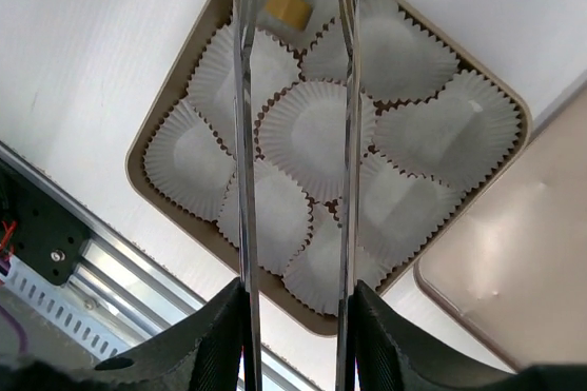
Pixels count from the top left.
Which is farther from the robot gripper's fingertips: the white paper cup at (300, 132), or the lid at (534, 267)?
lid

Could you work out how the white paper cup at (300, 132) must move to reach the square brown box at (214, 16), in terms of the camera's left/right, up/down and forward/back? Measure in inches. Positive means right and down and forward.
(-2.0, -2.3, -1.6)

